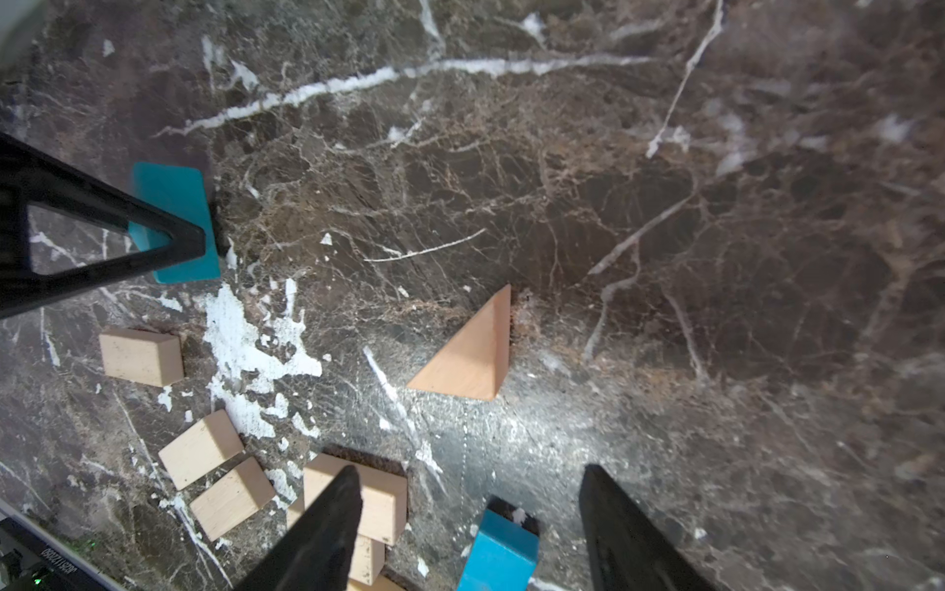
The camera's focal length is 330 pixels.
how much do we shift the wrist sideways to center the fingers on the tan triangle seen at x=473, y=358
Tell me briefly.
0.1 cm to the right, roughly.
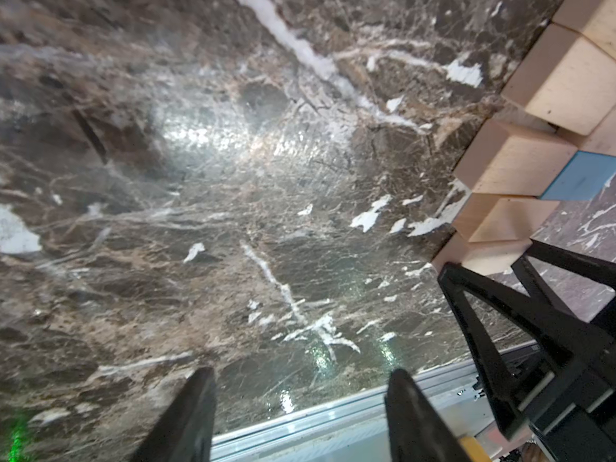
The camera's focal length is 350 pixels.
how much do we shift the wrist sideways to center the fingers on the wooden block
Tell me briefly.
10.7 cm to the right, roughly.
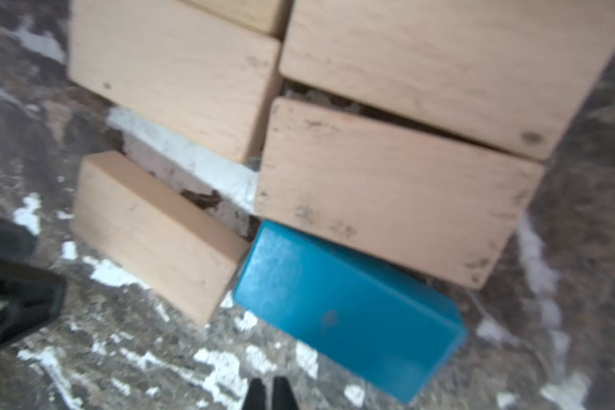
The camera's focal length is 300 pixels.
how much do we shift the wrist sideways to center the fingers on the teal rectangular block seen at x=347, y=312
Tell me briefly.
2.2 cm to the right, roughly.
